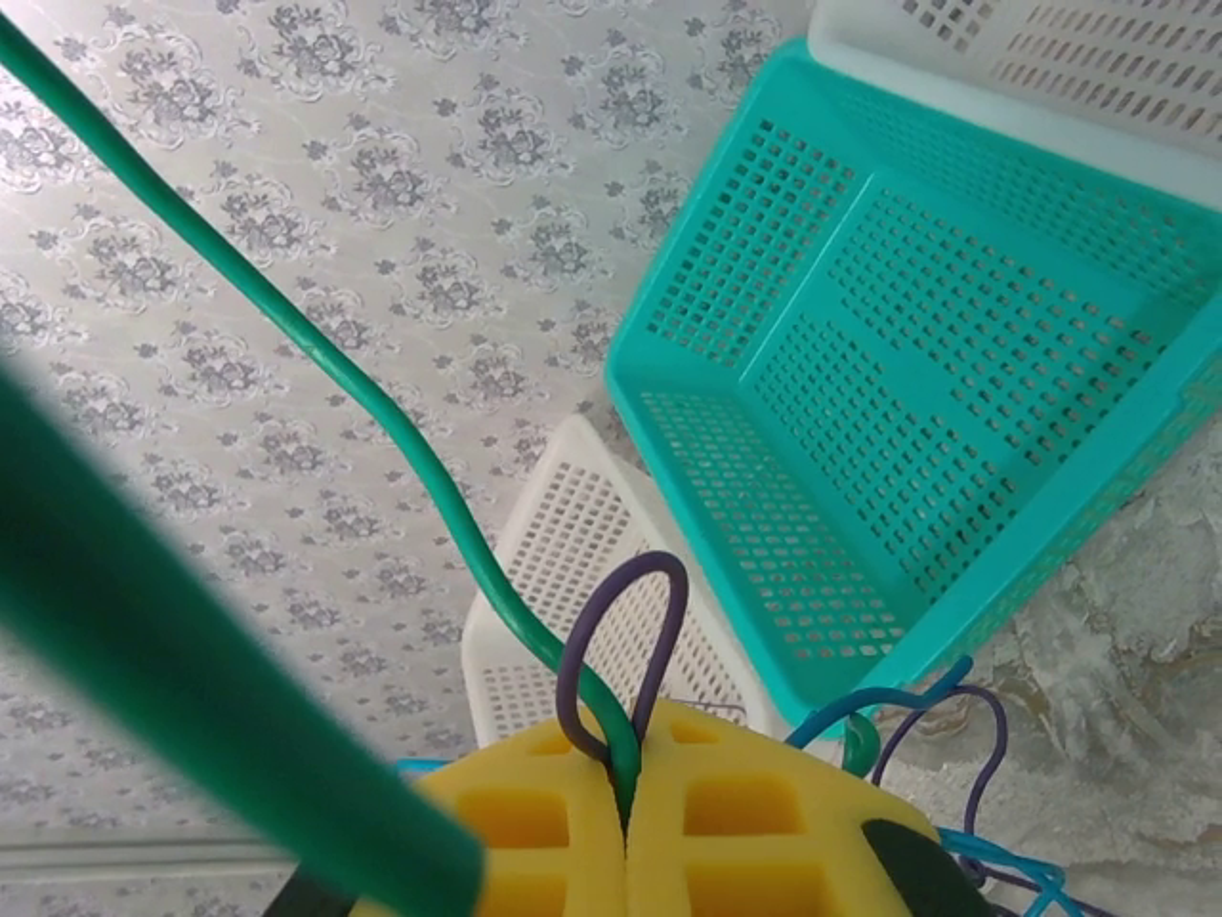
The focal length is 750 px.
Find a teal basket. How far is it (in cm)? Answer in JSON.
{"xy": [913, 344], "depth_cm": 45.3}
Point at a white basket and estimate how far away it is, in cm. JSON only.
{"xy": [1131, 65], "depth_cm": 37.5}
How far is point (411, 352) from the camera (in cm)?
57.1
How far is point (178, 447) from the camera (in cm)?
56.2
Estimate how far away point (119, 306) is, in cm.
49.3
